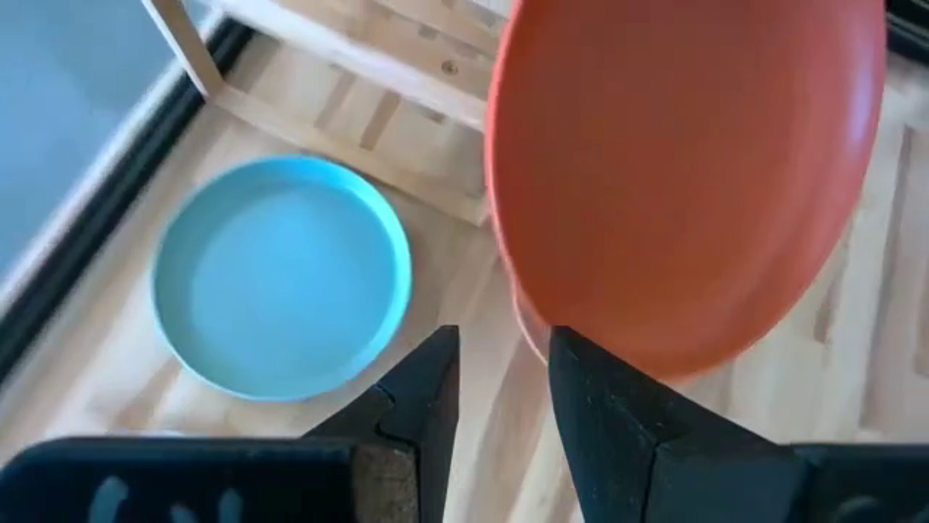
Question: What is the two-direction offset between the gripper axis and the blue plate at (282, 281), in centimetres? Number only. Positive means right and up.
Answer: [-15.5, -8.0]

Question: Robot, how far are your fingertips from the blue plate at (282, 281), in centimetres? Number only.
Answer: 29.9

